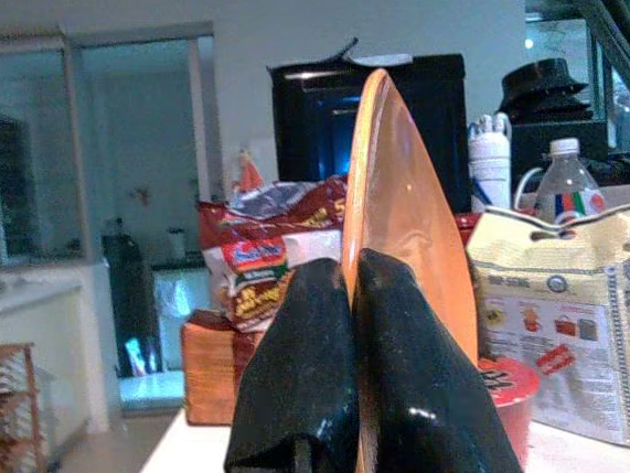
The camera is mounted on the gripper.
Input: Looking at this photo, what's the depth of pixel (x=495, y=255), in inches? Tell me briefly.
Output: Pixel (x=495, y=255) is at a depth of 18.7 in.
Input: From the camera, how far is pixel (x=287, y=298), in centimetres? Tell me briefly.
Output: The camera sees pixel (x=287, y=298) at a depth of 8.0 cm.
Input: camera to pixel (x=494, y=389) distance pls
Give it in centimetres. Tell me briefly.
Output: In this image, the depth of pixel (x=494, y=389) is roughly 36.1 cm.
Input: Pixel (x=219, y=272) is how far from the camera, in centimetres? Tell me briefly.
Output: Measured from the camera, pixel (x=219, y=272) is 51.2 cm away.
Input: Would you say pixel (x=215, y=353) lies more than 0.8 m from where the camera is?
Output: Nope
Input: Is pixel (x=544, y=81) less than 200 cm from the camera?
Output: Yep
